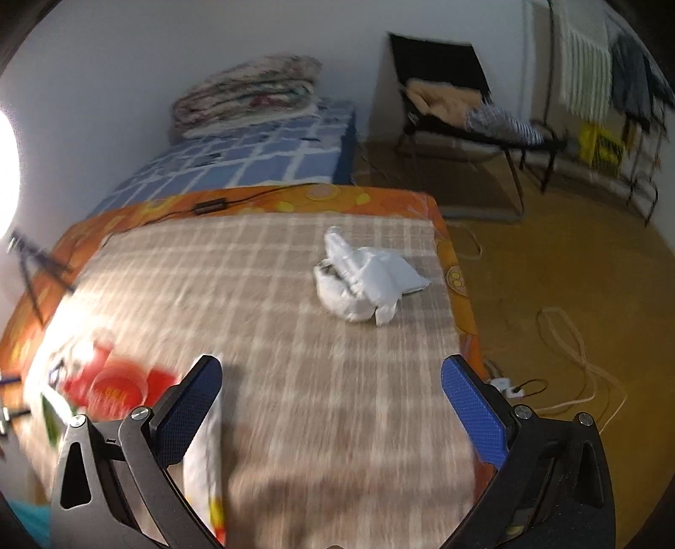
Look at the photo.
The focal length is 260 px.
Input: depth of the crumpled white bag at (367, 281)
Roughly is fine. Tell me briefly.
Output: The camera is separated from the crumpled white bag at (367, 281) by 24 centimetres.
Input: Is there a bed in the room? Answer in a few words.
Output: Yes, there is.
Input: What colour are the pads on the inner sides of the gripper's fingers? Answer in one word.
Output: Blue
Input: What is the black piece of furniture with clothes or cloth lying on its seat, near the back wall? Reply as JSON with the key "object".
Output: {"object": "chair"}
